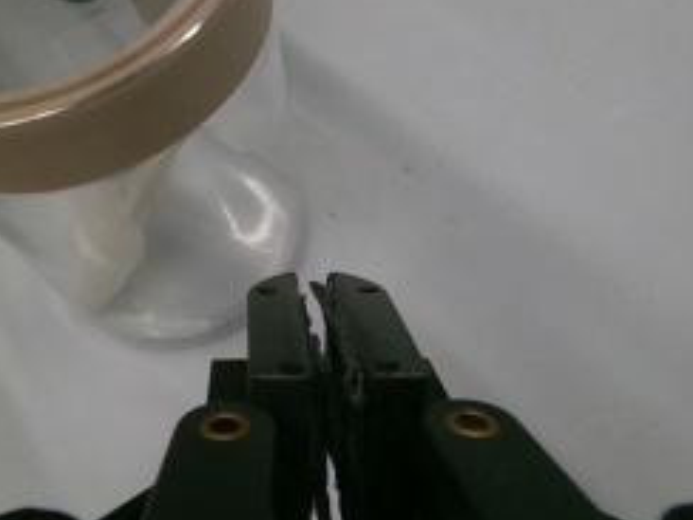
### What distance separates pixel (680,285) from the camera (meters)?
0.172 m.

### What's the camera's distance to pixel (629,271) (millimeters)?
174 mm.

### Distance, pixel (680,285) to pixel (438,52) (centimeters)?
10.5 cm.

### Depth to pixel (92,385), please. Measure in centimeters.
16.3 cm.

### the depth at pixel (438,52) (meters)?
0.217 m.

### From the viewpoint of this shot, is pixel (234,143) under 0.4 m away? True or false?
True.

